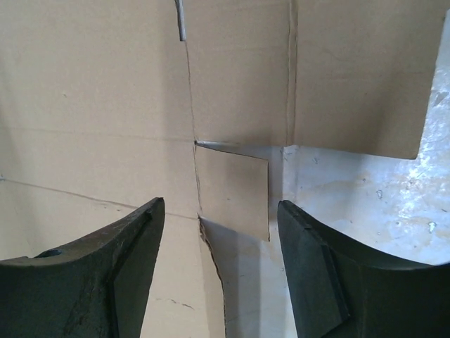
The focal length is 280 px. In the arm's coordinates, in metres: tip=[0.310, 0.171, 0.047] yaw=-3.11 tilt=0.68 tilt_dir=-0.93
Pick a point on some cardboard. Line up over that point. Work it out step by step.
Cardboard: pixel (233, 186)
Where the gripper would land: (242, 185)
Gap right in the picture ≈ -0.006 m
Gap up in the picture ≈ -0.001 m
Picture right, in the arm's axes = (cos(yaw), sin(yaw)) = (cos(-3.11), sin(-3.11)) = (-1.000, -0.032)
Picture up, in the arm's axes = (-sin(yaw), cos(yaw)) = (0.032, -1.000)
Move = gap right * picture right + gap up * picture up = -0.006 * (-1.000, -0.032) + (-0.001) * (0.032, -1.000) = (0.006, 0.001) m
Goal = tip + move = (0.310, 0.171) + (0.006, 0.001) = (0.316, 0.172) m
Distance to move = sqrt(0.006^2 + 0.001^2) = 0.006 m
Lined up already (within 0.02 m)? 0.006 < 0.02, so yes
